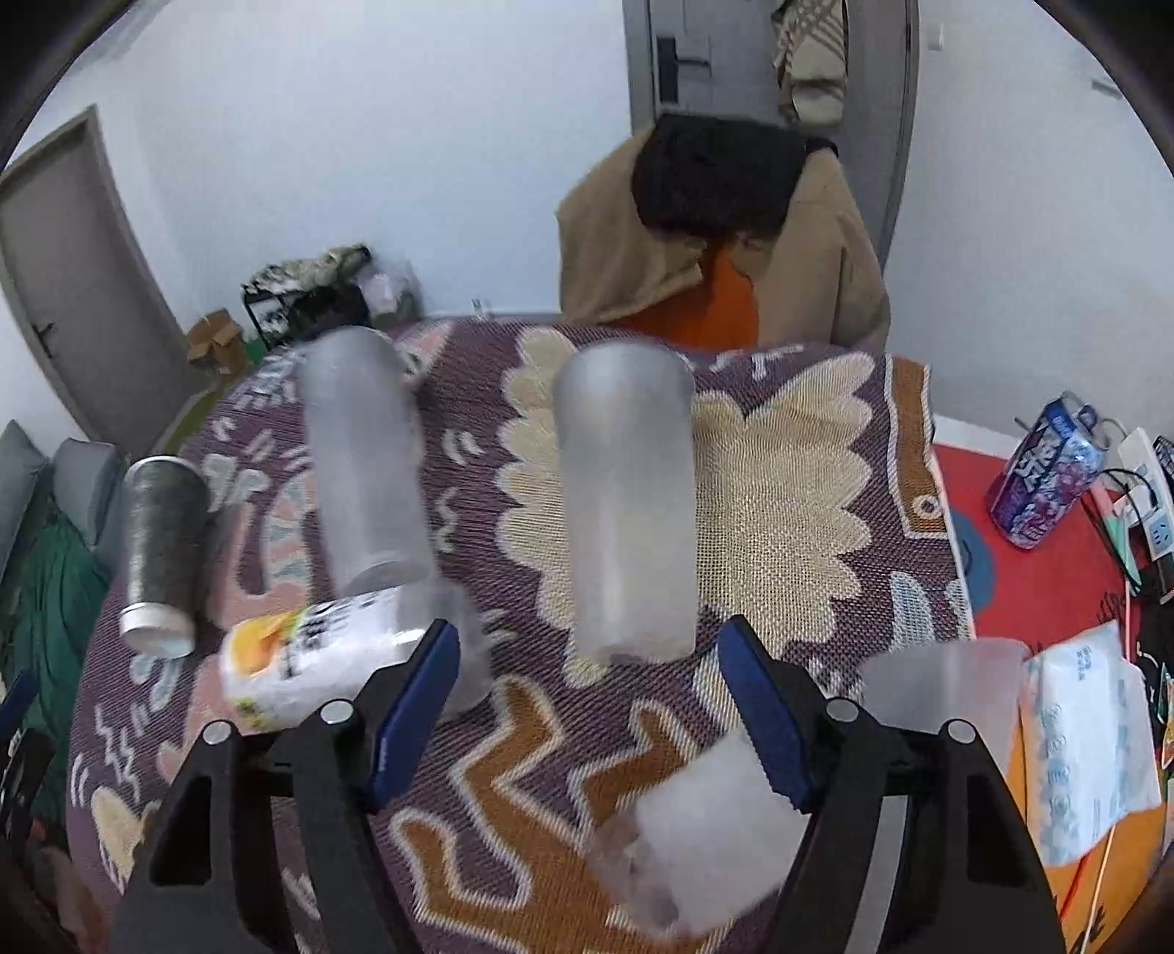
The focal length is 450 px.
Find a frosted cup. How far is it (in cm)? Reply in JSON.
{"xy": [621, 395], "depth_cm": 22.2}
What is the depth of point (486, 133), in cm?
105.9
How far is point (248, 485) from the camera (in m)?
0.310
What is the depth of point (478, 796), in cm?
17.4
